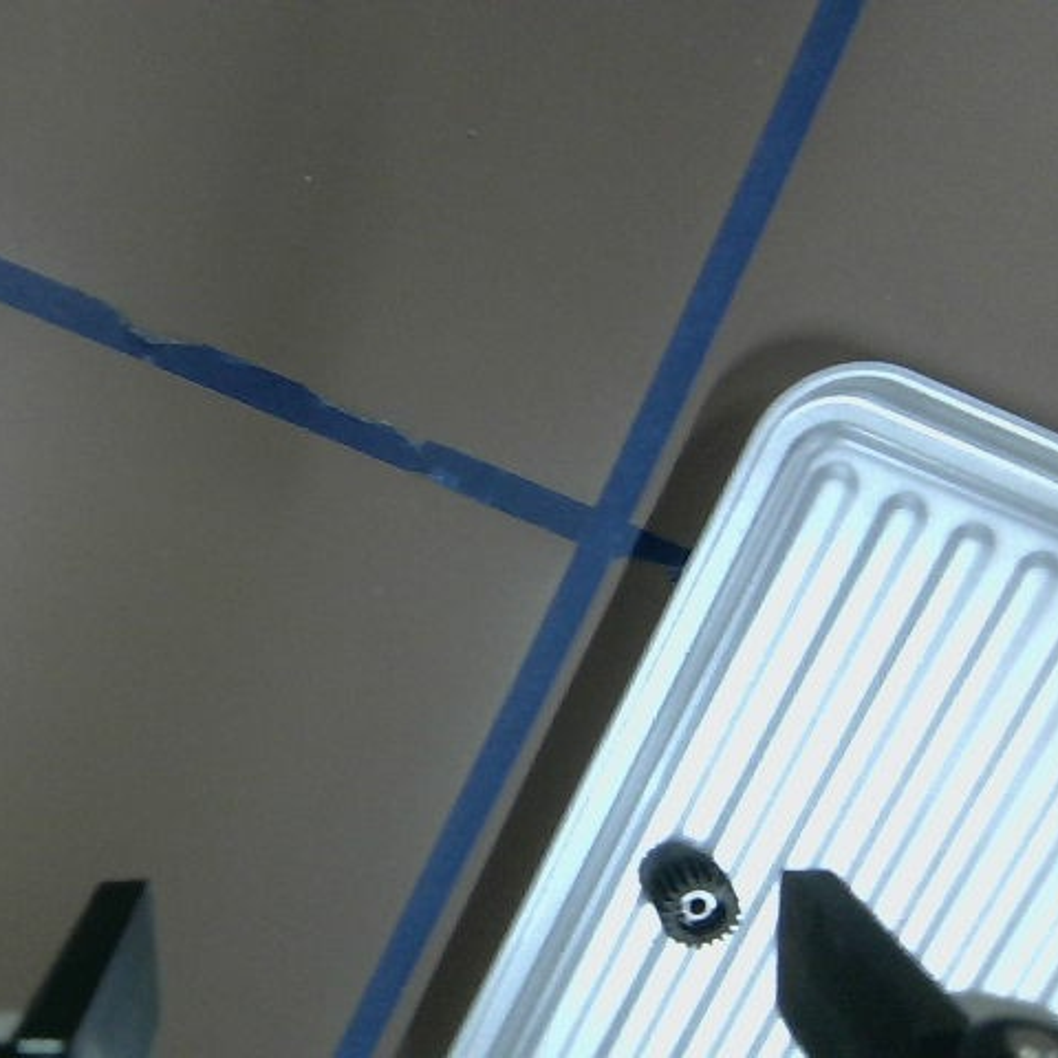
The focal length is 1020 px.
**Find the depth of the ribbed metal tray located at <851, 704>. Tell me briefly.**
About 266 millimeters.

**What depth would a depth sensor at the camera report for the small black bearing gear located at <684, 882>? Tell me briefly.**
The small black bearing gear located at <684, 882> sits about 265 millimeters away.

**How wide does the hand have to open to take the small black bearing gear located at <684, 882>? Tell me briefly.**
Probably around 20 millimeters.

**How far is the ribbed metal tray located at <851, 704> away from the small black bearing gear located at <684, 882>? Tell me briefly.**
Straight line: 64 millimeters.

